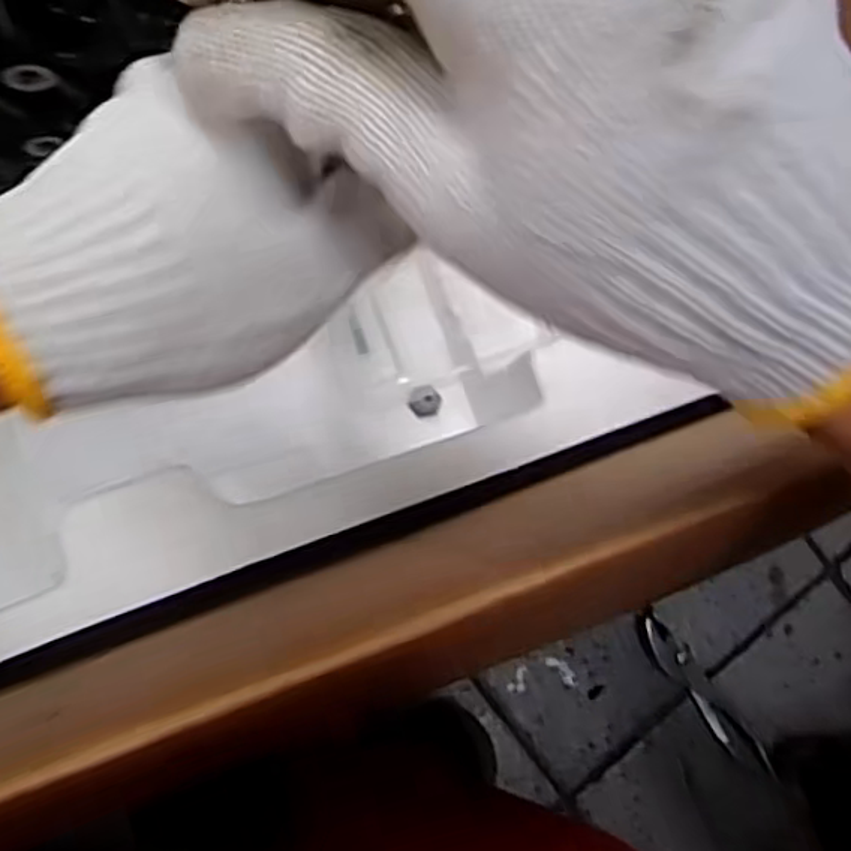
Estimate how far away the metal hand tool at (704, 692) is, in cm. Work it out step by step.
Edges: (637, 615), (769, 773)
Actual size parallel to the image plane ≈ 17.6 cm
Size in the image = √((769 − 637)² + (773 − 615)²) = 206 px
Focal length ≈ 890 px
Distance = focal length × actual size ÷ size in the image = 890 × 17.6 ÷ 206 = 76.0 cm
